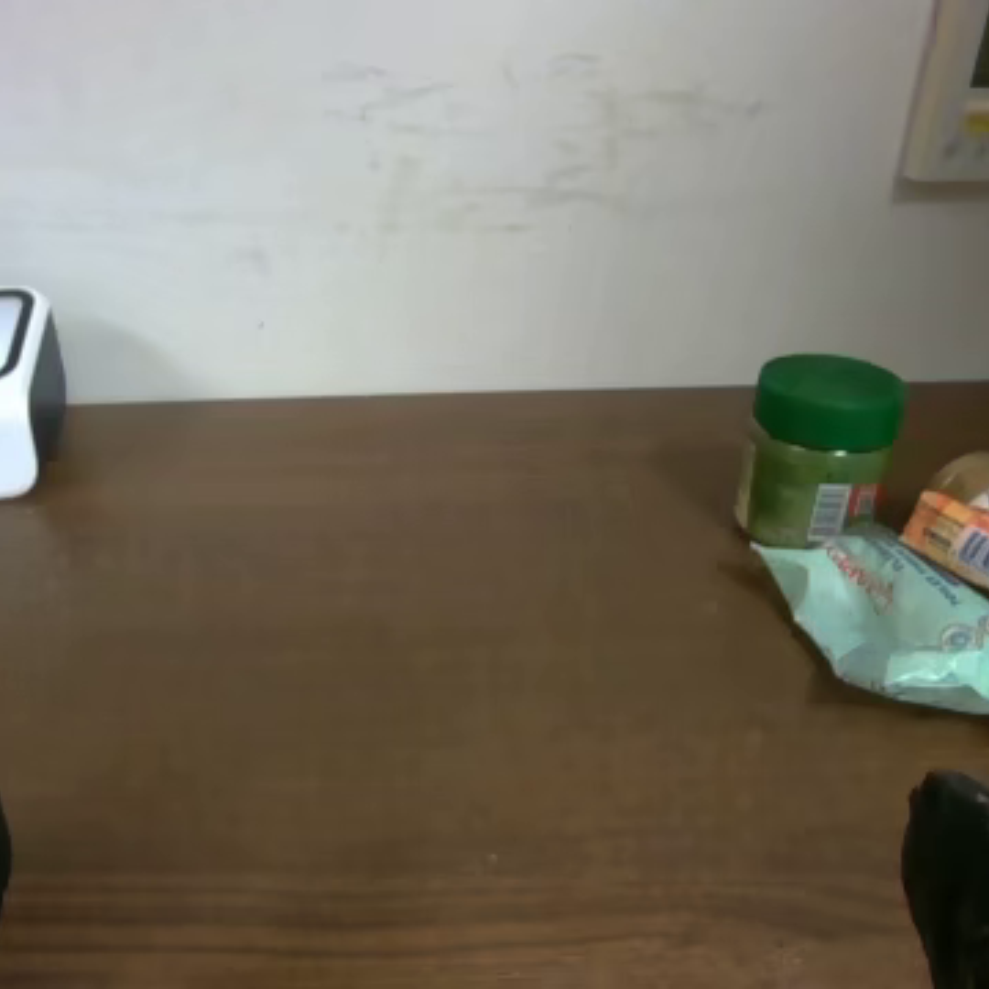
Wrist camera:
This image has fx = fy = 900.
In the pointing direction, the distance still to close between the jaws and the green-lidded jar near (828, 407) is 31 cm.
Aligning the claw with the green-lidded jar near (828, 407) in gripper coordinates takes 17 cm to the right and 6 cm down.
